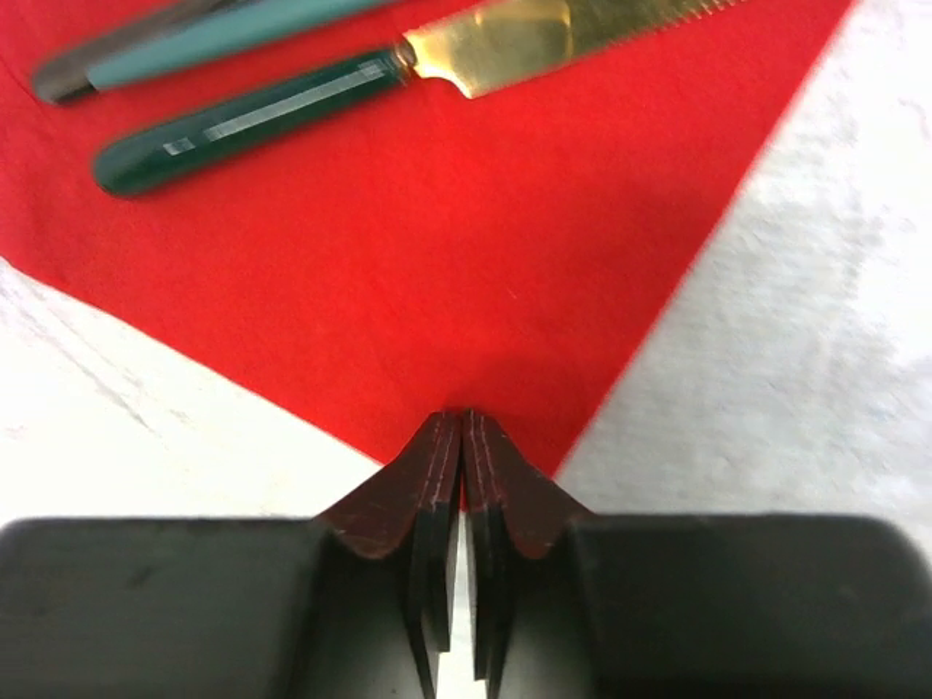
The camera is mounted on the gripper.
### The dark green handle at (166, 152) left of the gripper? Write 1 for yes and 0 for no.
1

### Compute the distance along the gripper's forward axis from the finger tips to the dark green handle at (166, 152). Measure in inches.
1.7 in

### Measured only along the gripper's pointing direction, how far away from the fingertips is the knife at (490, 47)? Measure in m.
0.051 m

